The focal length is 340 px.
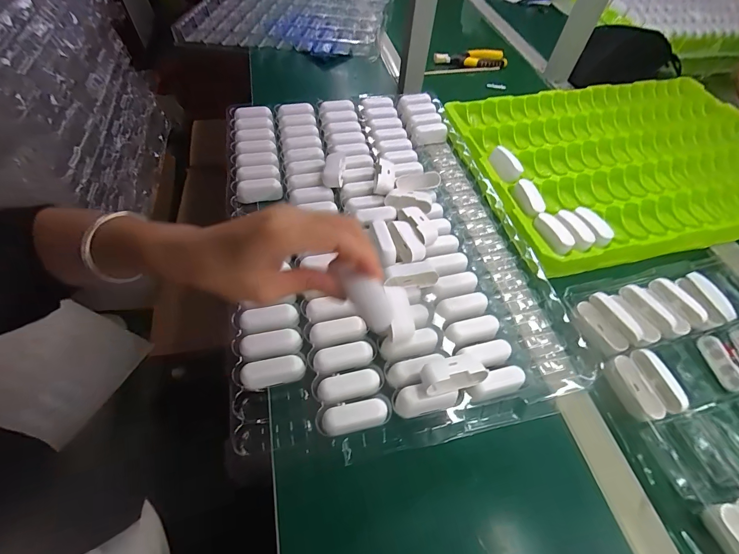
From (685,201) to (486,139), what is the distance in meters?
0.318

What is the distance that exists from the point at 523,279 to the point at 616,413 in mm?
178

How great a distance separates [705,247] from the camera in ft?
1.631

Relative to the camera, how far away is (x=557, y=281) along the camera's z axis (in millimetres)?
481

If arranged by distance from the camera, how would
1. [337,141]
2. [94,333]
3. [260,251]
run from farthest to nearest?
[94,333]
[337,141]
[260,251]

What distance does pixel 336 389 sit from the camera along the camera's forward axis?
33.9 centimetres

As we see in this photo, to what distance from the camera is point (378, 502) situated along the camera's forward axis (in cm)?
29.5

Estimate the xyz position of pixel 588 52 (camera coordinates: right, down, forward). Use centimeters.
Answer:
(44.8, -45.8, 68.6)

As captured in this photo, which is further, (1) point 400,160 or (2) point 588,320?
(1) point 400,160

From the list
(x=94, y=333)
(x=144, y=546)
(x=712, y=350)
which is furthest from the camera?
(x=94, y=333)

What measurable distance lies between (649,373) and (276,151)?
56.9cm

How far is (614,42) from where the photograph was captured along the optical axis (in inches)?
27.39

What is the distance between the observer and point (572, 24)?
651mm

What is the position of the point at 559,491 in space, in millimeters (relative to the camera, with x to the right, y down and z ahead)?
(361, 409, 640)

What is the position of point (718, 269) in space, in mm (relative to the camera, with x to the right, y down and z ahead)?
(456, -10, 440)

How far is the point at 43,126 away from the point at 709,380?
1048 mm

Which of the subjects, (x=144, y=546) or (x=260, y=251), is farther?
(x=144, y=546)

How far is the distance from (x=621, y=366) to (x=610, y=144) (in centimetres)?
42.5

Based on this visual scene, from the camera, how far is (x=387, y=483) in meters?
0.300

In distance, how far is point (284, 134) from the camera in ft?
1.819

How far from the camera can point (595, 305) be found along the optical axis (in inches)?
16.00

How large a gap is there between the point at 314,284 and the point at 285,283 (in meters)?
0.021

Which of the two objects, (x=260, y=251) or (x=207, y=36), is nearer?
(x=260, y=251)
